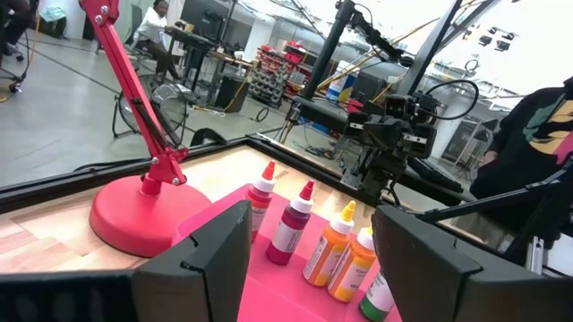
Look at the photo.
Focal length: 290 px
Prompt: Would a rule saying the gripper must be to the left of the tiny bottle near <335, 238>, in the camera's view, be satisfied?
Response: yes

Prompt: From the camera's view, to which side is the orange-capped food coloring bottle near <359, 256> displaced from the gripper, left or right?
Response: right

